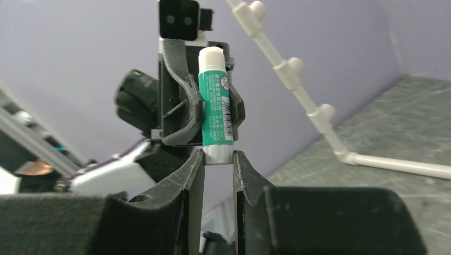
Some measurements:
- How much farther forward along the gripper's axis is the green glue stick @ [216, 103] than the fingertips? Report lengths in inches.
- 0.8 in.
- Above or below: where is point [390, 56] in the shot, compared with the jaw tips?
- Above.
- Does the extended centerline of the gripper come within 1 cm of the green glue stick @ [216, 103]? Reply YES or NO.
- NO.
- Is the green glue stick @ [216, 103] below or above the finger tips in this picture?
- Above.
